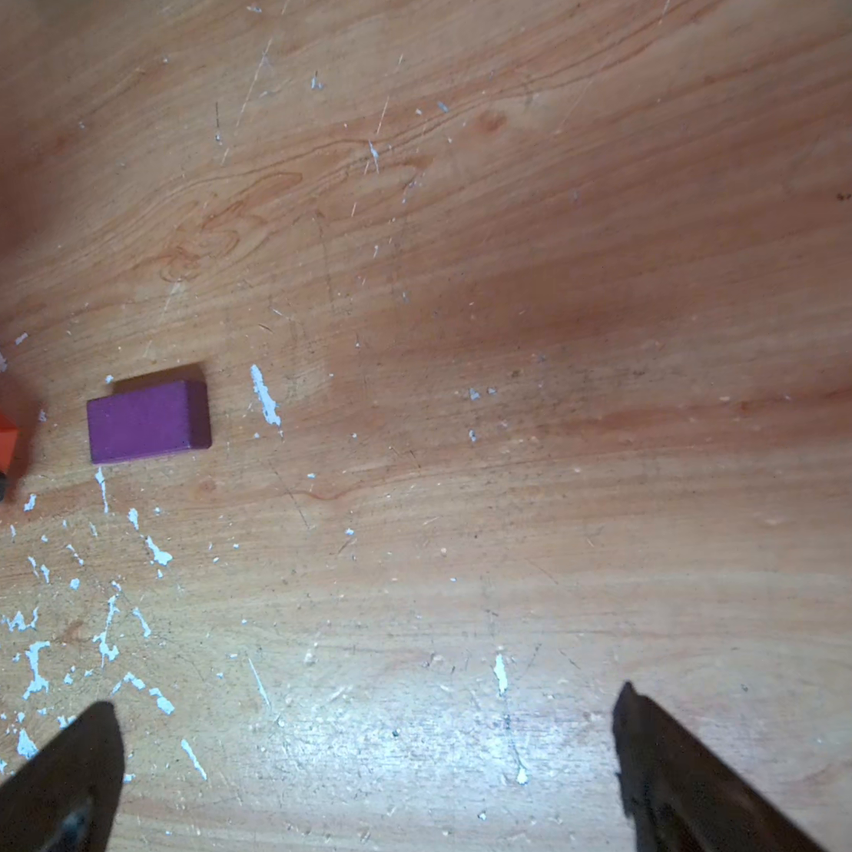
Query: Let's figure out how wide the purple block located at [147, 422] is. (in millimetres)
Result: Around 29 millimetres.
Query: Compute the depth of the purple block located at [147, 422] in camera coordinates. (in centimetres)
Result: Around 23.3 centimetres.
